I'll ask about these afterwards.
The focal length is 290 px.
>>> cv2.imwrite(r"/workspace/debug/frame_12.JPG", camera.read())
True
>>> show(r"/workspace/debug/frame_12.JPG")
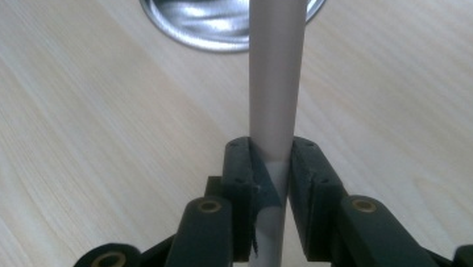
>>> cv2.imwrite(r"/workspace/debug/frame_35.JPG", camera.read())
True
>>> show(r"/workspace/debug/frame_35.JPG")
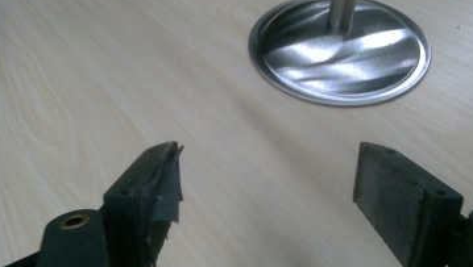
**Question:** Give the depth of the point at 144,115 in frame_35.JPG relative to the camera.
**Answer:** 21.4 centimetres

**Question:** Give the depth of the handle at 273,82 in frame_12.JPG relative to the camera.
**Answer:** 7.8 centimetres

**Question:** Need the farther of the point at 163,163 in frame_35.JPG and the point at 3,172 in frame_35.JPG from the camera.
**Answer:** The point at 3,172 in frame_35.JPG

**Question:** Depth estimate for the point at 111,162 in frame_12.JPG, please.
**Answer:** 18.5 centimetres

